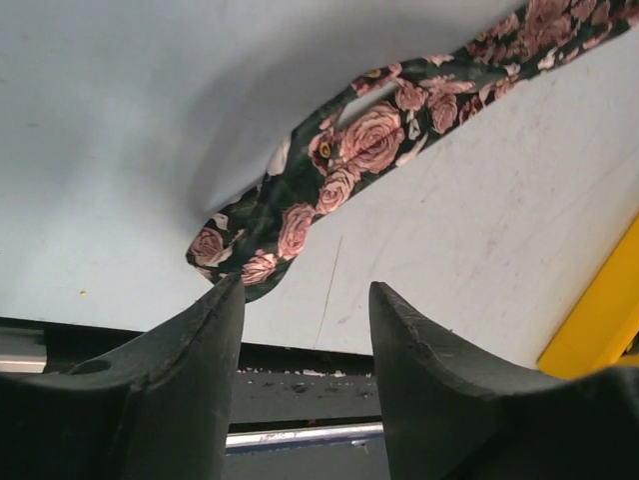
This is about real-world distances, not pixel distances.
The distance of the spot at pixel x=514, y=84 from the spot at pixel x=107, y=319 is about 0.25 m.
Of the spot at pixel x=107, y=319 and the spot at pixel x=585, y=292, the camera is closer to the spot at pixel x=107, y=319.
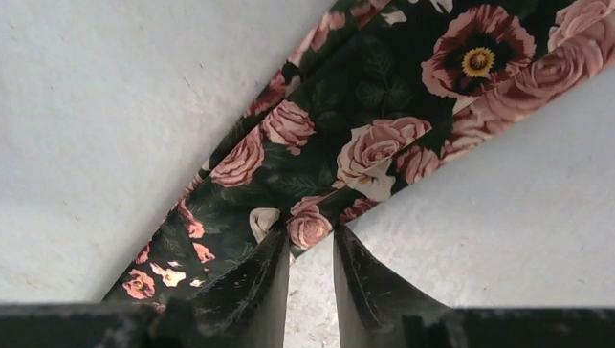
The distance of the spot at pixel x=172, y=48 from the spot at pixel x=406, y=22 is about 0.06 m.
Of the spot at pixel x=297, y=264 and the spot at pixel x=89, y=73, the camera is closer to the spot at pixel x=89, y=73.
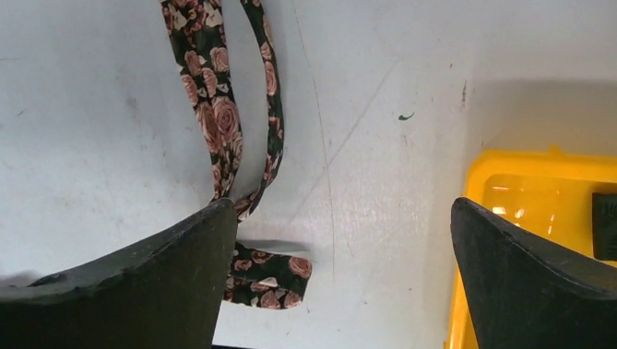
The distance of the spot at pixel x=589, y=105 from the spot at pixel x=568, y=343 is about 0.27 m.
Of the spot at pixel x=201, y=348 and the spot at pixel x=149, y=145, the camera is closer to the spot at pixel x=201, y=348.
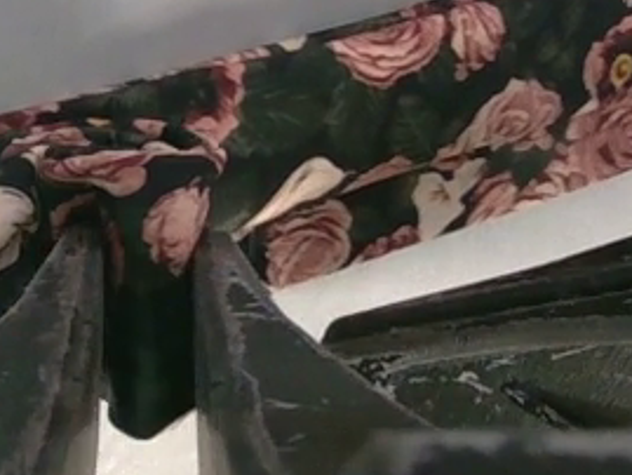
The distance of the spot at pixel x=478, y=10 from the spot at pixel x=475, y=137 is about 0.03 m.
